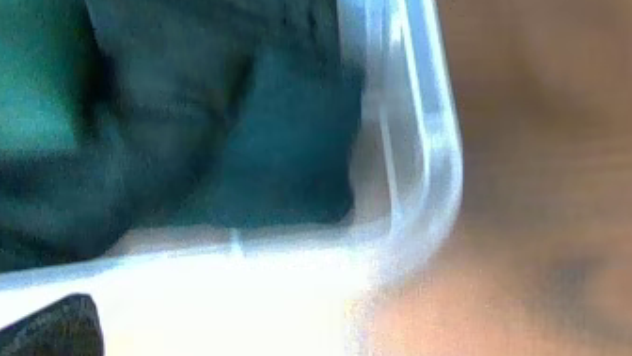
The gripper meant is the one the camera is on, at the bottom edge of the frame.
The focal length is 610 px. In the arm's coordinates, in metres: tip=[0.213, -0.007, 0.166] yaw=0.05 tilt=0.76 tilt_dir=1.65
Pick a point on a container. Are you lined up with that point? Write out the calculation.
Container: pixel (352, 249)
Spot straight below the gripper: (413, 337)
Error right in the image ~ -0.028 m
Error up in the image ~ 0.037 m
Image right, in the arm's axes = (cos(yaw), sin(yaw)) = (cos(0.05), sin(0.05)) = (0.999, 0.050)
Image up, in the arm's axes = (-sin(yaw), cos(yaw)) = (-0.050, 0.999)
Move = error right * image right + error up * image up = -0.028 * (0.999, 0.050) + 0.037 * (-0.050, 0.999) = (-0.030, 0.036) m
Goal = tip + move = (0.213, -0.007) + (-0.030, 0.036) = (0.183, 0.029) m
Distance to move = sqrt((-0.030)**2 + 0.036**2) = 0.047 m
Lined up (within 0.02 m)? 0.047 >= 0.02, so no
